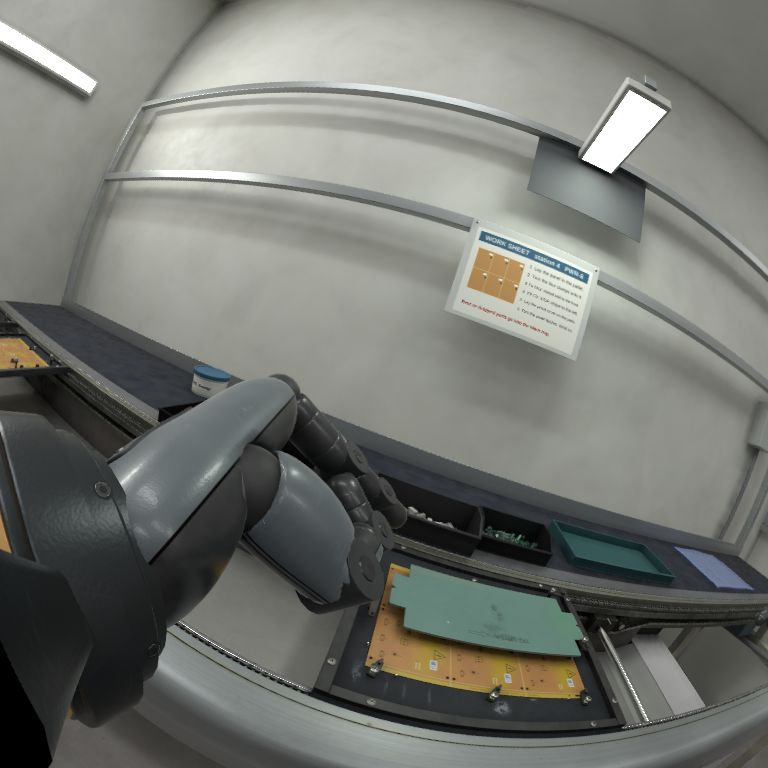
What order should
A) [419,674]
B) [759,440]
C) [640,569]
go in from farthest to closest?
[759,440] → [640,569] → [419,674]

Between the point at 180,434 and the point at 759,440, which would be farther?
the point at 759,440

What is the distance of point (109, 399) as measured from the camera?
488 mm

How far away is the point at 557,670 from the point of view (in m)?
0.229

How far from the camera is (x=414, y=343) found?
83.9cm

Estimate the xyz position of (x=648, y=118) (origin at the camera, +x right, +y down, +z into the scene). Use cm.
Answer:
(55.2, -55.4, 38.7)

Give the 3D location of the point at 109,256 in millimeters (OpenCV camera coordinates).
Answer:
(-1121, -521, 987)

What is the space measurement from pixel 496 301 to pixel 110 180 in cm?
153.8

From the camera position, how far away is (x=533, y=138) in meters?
0.740

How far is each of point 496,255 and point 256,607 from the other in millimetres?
803

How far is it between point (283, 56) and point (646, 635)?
204.3 centimetres

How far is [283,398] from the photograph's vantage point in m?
0.114

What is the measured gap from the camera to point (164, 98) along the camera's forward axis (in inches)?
31.86

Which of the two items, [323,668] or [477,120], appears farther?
[477,120]

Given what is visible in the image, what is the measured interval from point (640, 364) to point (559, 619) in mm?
752

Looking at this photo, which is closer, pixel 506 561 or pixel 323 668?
pixel 323 668

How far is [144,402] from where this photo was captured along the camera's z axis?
53.1 centimetres

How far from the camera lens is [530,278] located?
69.1cm

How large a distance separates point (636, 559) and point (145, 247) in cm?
172.9

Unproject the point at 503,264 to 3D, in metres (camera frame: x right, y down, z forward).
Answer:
(0.270, -0.270, 0.697)

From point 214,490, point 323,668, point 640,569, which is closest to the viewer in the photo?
point 214,490

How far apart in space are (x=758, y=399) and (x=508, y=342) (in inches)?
41.27

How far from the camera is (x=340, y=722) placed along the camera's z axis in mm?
147
